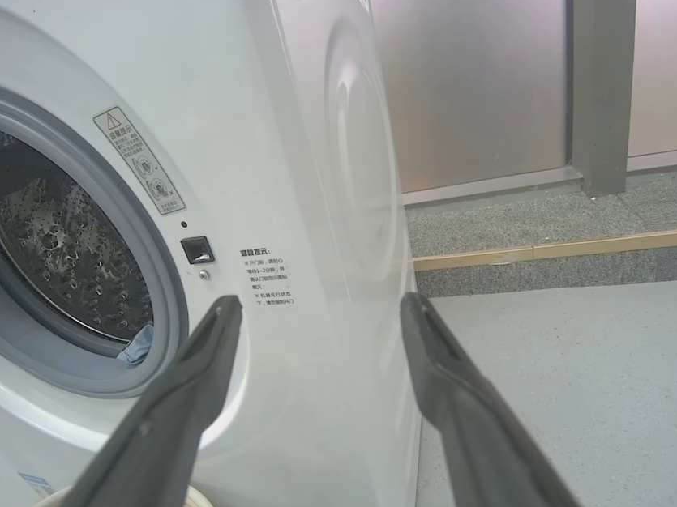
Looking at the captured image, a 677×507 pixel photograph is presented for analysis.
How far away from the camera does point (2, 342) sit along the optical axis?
1.481 feet

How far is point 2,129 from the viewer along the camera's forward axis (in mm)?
297

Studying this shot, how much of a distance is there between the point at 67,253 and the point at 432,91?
1.004 m

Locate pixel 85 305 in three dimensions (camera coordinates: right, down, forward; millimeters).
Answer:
(-351, 73, 536)

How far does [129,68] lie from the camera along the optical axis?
0.239m

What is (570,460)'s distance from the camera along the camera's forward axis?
0.590 m

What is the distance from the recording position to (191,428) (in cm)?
7.4

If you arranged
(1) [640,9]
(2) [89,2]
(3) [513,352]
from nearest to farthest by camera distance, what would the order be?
(2) [89,2] < (3) [513,352] < (1) [640,9]

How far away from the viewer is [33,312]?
1.634 feet

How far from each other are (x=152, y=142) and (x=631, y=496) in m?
0.704

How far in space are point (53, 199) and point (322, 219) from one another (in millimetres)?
418

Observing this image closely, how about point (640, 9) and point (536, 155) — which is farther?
point (536, 155)

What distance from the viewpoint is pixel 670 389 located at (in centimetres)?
65.3

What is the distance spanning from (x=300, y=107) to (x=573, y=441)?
0.646 metres

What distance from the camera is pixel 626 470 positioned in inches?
22.04

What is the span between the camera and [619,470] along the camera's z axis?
1.842 feet

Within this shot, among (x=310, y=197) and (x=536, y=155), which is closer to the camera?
(x=310, y=197)

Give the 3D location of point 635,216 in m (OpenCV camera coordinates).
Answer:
(0.688, -0.086, 0.936)

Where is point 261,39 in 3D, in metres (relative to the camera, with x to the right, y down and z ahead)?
(-0.045, -0.126, 0.229)

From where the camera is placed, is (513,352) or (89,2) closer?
(89,2)

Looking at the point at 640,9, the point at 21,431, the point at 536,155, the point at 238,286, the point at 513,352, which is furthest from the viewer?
the point at 536,155

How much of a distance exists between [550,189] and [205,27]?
1.165 m

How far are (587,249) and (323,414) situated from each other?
80.1cm
